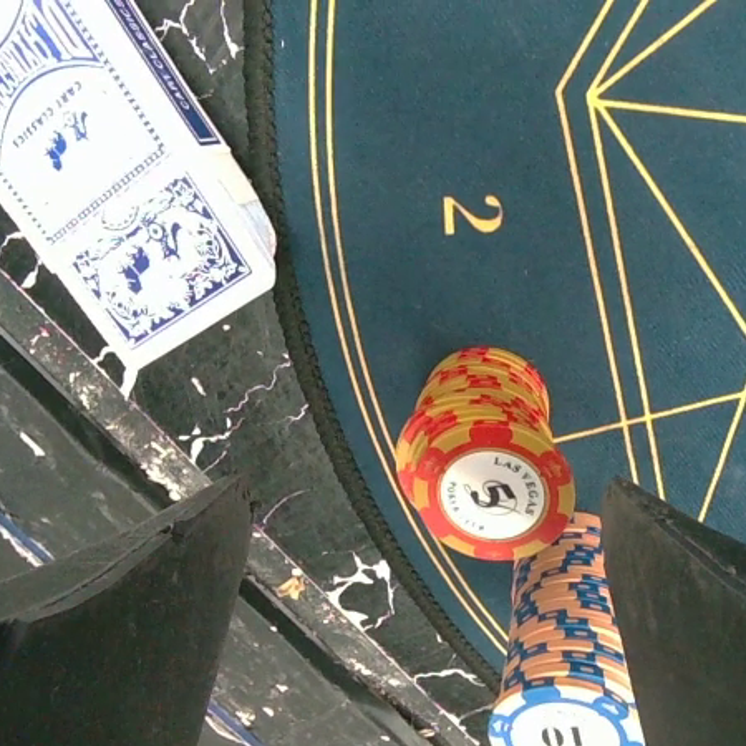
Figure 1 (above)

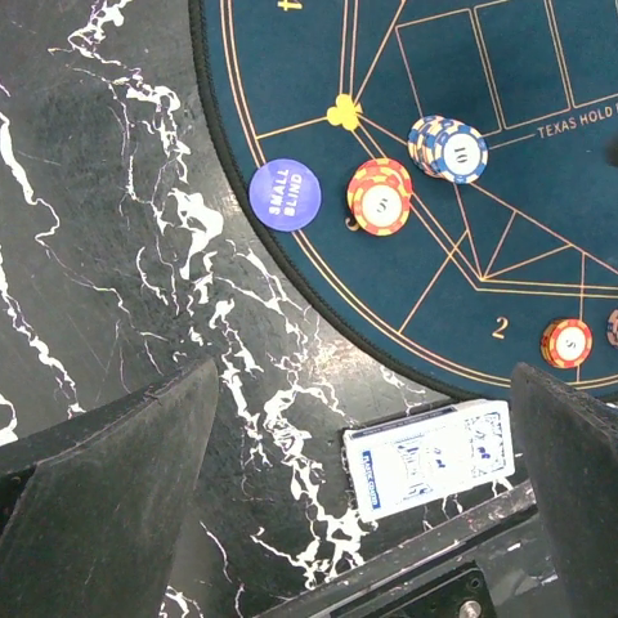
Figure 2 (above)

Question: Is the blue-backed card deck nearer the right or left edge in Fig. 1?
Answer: left

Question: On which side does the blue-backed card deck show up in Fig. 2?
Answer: right

